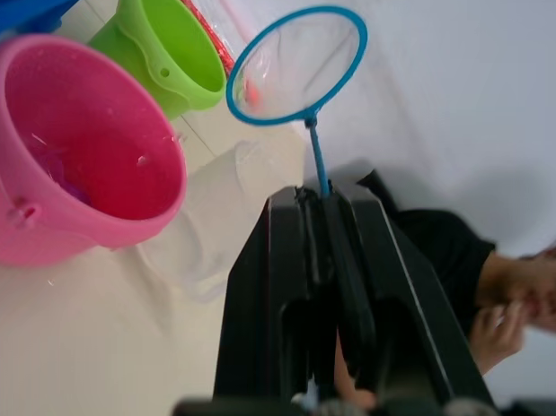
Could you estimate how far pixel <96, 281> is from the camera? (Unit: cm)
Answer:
24.9
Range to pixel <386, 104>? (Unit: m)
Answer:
0.785
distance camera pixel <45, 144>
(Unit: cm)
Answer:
22.1
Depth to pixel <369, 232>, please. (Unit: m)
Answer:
0.066
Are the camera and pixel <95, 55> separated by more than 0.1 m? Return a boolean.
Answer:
True
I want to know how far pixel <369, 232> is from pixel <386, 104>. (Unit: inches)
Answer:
31.1
